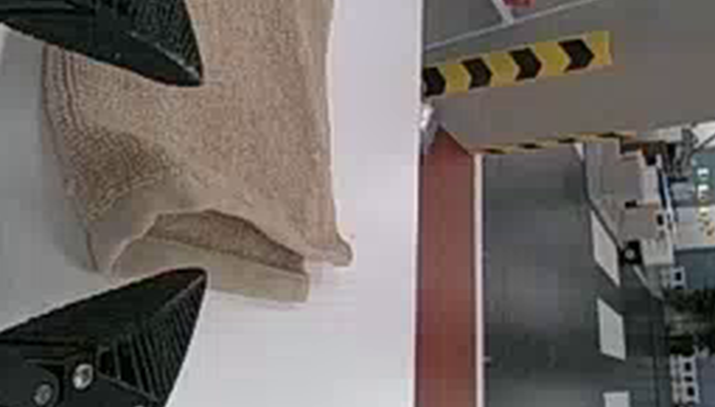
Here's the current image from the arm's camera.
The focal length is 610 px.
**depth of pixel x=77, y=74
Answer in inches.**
It's 9.0 in away.

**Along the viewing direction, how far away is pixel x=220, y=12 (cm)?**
Looks like 29.1 cm.

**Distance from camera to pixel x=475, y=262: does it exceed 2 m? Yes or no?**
yes

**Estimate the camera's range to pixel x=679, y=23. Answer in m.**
1.901 m from the camera.

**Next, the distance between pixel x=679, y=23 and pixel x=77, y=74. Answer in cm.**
211.9 cm or so.

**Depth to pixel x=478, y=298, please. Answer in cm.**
Depth: 301.8 cm.

